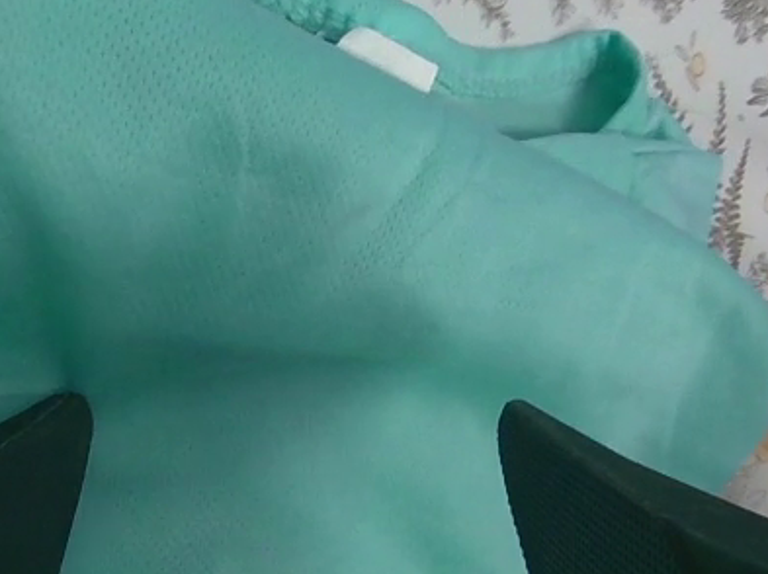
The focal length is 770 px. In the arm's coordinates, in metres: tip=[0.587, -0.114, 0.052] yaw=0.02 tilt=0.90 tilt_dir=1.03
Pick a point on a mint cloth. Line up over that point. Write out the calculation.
Mint cloth: at (32, 131)
Where the gripper would land: (254, 402)
Gap right in the picture ≈ -0.045 m
Gap up in the picture ≈ 0.052 m
Picture right, in the arm's axes = (cos(yaw), sin(yaw)) = (cos(0.02), sin(0.02)) = (1.000, 0.020)
Picture up, in the arm's axes = (-sin(yaw), cos(yaw)) = (-0.020, 1.000)
Move = gap right × picture right + gap up × picture up = -0.045 × (1.000, 0.020) + 0.052 × (-0.020, 1.000) = (-0.046, 0.051) m
Goal = tip + move = (0.587, -0.114) + (-0.046, 0.051) = (0.541, -0.063) m
Distance to move = √((-0.046)² + 0.051²) = 0.069 m
Already lined up (within 0.02 m)? 0.069 ≥ 0.02, so no
